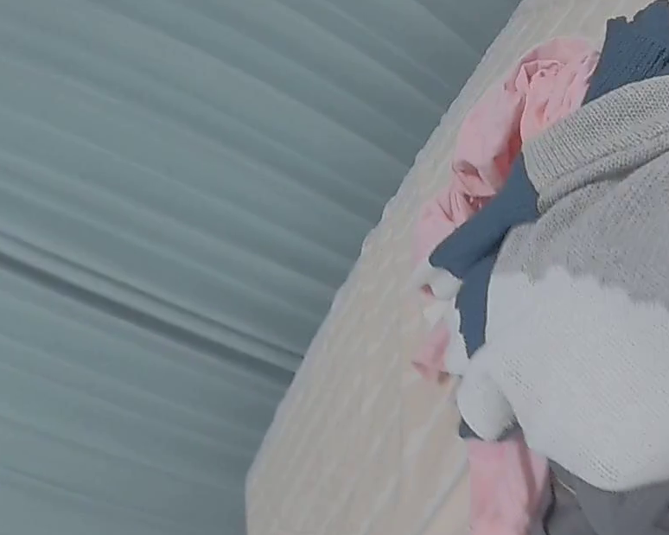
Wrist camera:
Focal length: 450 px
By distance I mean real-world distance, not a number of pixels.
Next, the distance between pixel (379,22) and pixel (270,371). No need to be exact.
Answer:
~977 millimetres
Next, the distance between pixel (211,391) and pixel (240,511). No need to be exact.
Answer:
~413 millimetres
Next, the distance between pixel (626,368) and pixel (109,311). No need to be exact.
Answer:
~1237 millimetres
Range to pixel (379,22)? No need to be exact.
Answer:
~1192 millimetres
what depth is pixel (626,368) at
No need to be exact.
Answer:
~136 millimetres
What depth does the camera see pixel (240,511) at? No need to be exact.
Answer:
~1291 millimetres
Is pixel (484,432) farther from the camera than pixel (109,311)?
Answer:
no
